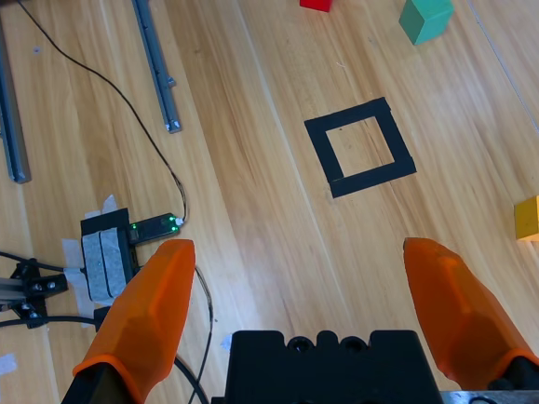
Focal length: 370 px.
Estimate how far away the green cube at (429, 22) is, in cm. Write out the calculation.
Physical size ≈ 5.6 cm
Opposite edges: (399, 22), (447, 22)
Size in the image = 447 - 399 = 48 px
Distance from the camera = focal length · physical size / size in the image = 370 · 5.6 / 48 = 43.2 cm
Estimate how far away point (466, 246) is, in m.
0.40
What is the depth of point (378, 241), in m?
0.40
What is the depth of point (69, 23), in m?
0.47
